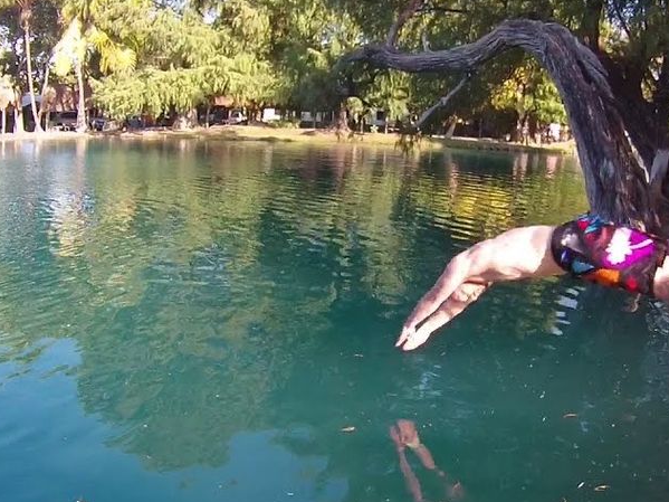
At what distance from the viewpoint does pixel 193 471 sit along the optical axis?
757 cm

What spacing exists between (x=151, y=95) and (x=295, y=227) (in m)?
24.8

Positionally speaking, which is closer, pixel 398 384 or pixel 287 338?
pixel 398 384

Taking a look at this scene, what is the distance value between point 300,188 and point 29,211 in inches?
373

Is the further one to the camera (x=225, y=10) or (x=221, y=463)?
(x=225, y=10)

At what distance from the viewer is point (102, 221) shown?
19.7 m

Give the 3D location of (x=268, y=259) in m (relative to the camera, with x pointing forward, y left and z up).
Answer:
(16.36, 1.27, -0.18)

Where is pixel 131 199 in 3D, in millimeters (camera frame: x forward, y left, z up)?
(23437, 5573, 1404)

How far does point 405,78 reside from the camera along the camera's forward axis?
116ft

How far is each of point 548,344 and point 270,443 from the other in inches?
195

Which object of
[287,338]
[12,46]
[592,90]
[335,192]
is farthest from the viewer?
[12,46]

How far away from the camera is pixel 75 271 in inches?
585

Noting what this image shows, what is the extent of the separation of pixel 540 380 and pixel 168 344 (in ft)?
15.9

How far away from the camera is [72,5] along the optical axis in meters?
43.1

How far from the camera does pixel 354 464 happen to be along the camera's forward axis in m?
7.59

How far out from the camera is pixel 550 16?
59.7ft

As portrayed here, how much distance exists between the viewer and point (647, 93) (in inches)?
799

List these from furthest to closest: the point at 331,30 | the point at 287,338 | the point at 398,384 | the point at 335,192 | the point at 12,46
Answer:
the point at 12,46 > the point at 331,30 > the point at 335,192 > the point at 287,338 > the point at 398,384

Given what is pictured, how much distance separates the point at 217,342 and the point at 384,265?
5812mm

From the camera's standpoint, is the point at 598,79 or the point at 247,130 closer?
the point at 598,79

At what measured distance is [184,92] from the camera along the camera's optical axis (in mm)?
42605

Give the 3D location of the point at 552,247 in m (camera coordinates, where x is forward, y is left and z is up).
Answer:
(5.65, -1.54, 0.02)

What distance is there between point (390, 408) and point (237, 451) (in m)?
1.82
